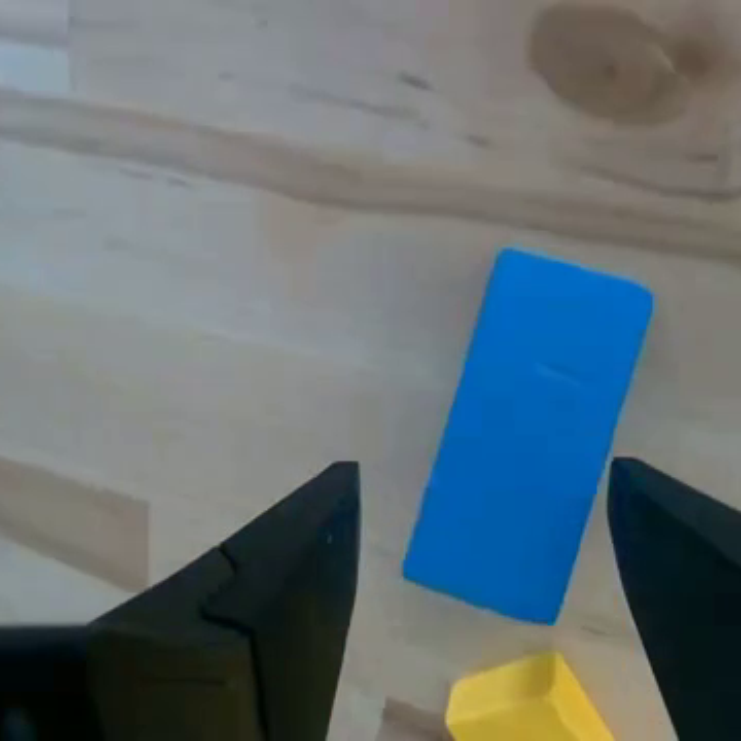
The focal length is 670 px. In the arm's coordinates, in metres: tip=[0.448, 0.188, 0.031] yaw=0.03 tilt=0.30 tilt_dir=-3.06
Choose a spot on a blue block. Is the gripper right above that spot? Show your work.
Blue block: at (565, 315)
Spot straight below the gripper: (509, 445)
Gap right in the image ≈ 0.007 m
Gap up in the image ≈ 0.022 m
Image right, in the arm's axes = (cos(yaw), sin(yaw)) = (cos(0.03), sin(0.03)) = (1.000, 0.030)
Image up, in the arm's axes = (-sin(yaw), cos(yaw)) = (-0.030, 1.000)
Move = gap right · image right + gap up · image up = 0.007 · (1.000, 0.030) + 0.022 · (-0.030, 1.000) = (0.006, 0.022) m
New position = tip + move = (0.448, 0.188) + (0.006, 0.022) = (0.454, 0.210) m
Length of the move = √(0.006² + 0.022²) = 0.023 m
Lined up (within 0.02 m)? 0.023 ≥ 0.02, so no
